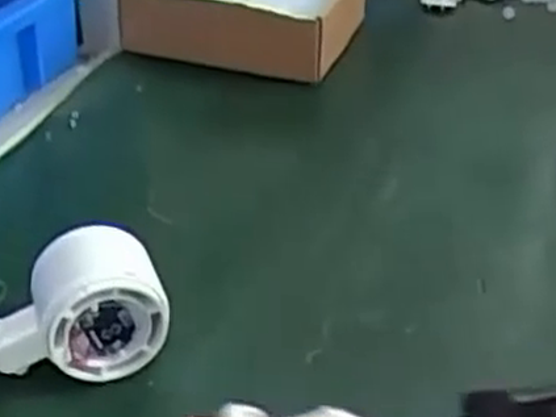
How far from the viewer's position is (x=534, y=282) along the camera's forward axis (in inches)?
20.97

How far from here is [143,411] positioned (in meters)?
0.46

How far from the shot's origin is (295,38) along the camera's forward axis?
73.3 centimetres

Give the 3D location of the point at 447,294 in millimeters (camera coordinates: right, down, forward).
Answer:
(92, 46, 532)

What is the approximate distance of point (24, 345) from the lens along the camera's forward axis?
0.46 m

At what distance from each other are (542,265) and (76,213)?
0.888 ft

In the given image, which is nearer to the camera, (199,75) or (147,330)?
(147,330)

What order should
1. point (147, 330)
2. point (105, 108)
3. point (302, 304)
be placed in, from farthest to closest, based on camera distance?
point (105, 108) > point (302, 304) > point (147, 330)

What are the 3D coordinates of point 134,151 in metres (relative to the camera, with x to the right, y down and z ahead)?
(-0.095, -0.037, 0.642)

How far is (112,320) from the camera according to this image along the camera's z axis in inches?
17.76

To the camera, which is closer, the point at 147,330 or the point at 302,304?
the point at 147,330

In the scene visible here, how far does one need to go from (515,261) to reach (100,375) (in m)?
0.24

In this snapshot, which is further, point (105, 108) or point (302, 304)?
point (105, 108)

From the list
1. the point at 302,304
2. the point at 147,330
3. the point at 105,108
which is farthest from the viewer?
the point at 105,108

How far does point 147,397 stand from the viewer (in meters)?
0.46

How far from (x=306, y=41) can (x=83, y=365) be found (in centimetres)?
35.5

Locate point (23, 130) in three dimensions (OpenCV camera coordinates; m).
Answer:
(-0.180, -0.055, 0.684)

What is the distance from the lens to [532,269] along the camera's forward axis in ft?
1.77

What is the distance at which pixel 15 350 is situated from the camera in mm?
464

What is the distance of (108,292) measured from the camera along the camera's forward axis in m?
0.44

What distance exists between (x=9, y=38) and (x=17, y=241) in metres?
0.18

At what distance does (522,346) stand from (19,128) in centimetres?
38.0

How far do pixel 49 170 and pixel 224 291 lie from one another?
6.55 inches
